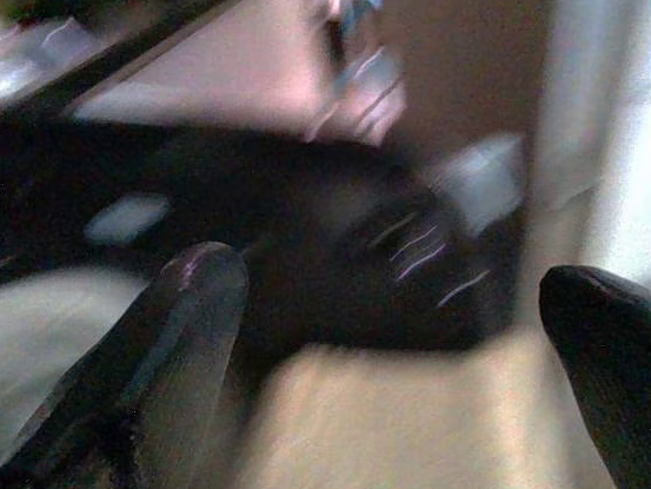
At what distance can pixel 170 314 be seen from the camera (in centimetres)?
7.3

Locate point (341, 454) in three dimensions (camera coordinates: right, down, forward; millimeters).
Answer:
(8, 94, 216)

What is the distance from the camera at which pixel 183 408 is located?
7.2 centimetres

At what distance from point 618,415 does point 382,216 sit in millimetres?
189

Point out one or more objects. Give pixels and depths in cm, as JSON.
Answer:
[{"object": "beige cloth", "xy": [418, 442], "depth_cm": 19.4}]

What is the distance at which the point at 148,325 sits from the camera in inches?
2.79

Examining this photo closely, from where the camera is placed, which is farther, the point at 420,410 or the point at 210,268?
the point at 420,410

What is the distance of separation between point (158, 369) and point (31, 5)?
1056 mm

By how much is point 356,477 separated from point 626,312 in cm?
16.1

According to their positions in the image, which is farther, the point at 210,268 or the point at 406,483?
the point at 406,483

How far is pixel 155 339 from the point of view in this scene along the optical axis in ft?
0.224

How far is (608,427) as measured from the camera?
76mm

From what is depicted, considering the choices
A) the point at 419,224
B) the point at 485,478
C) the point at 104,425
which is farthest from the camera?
the point at 419,224

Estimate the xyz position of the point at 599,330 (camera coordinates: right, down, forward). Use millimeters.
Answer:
(47, 15, 79)

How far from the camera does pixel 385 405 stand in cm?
21.5

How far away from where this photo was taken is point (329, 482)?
0.696ft

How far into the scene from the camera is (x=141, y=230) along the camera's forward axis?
31.5 cm
